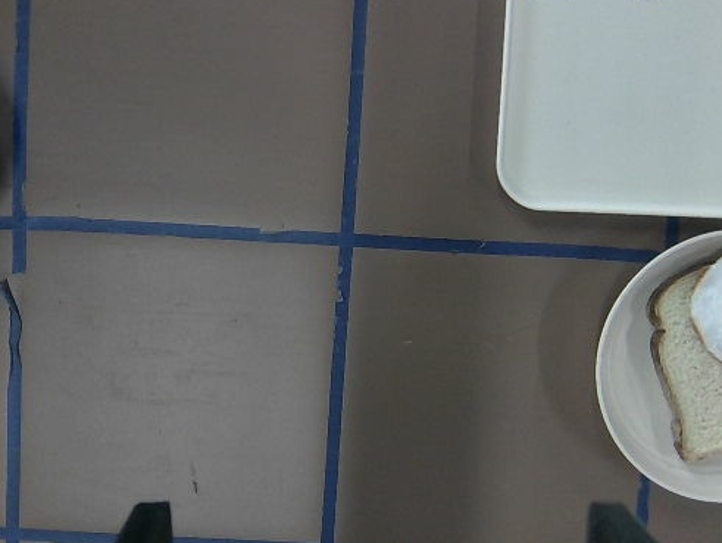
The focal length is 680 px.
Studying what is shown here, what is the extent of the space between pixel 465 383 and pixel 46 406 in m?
0.315

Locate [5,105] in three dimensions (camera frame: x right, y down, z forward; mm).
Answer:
(-258, -121, 481)

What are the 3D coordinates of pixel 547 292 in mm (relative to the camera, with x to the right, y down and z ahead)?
(138, 15, 515)

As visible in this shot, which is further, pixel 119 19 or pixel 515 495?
pixel 515 495

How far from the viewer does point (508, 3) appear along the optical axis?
0.494 m

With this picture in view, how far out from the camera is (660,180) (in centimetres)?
51.1

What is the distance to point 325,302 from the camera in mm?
506

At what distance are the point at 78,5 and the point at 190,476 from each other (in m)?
0.355

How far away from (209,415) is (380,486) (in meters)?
0.140

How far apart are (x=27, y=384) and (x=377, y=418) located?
10.38 inches

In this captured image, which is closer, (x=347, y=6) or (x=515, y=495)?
(x=347, y=6)

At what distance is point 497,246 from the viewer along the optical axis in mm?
511

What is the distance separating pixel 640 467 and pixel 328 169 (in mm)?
309

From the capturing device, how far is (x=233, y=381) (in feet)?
1.661

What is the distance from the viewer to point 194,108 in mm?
490

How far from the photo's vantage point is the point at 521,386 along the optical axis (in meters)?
0.520

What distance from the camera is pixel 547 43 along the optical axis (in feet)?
1.641

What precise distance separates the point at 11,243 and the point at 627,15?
1.566 ft

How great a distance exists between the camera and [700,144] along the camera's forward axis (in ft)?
1.679

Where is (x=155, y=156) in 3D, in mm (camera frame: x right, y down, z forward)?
(-150, -84, 491)
